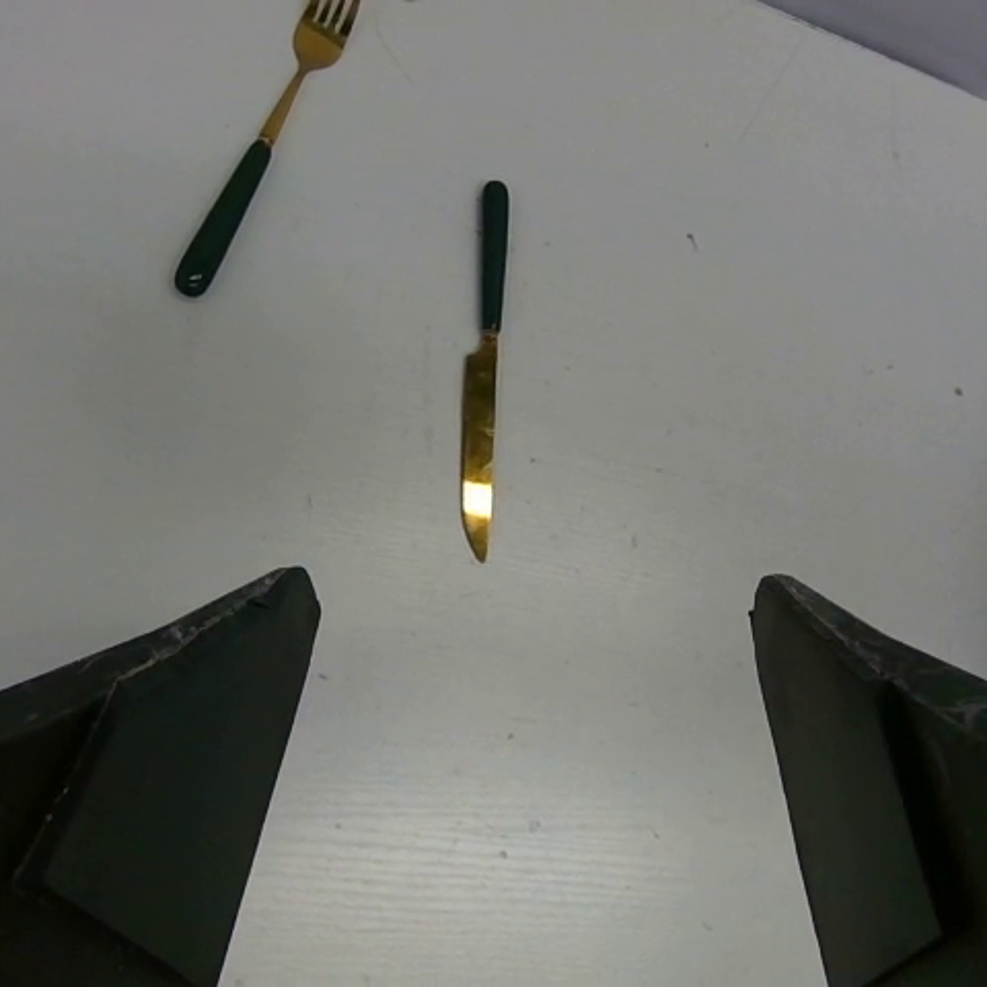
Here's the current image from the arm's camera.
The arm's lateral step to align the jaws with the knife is 4 cm to the left.
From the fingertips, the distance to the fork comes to 37 cm.
